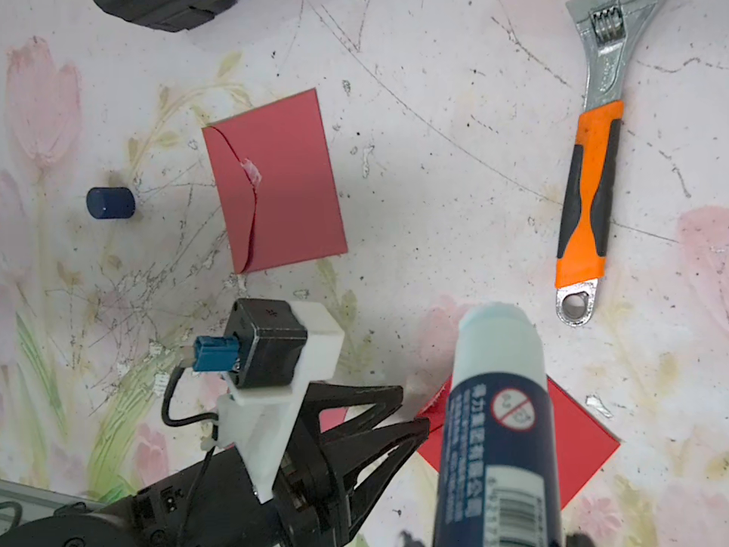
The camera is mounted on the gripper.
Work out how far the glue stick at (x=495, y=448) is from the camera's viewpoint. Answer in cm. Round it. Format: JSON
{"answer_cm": 9}

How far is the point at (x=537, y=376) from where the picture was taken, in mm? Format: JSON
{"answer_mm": 109}

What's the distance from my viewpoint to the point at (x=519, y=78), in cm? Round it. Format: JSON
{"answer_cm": 29}

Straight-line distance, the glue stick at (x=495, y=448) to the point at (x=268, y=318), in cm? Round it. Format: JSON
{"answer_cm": 17}

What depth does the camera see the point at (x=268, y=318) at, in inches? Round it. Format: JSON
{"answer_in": 10}

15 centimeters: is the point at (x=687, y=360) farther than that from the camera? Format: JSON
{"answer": true}

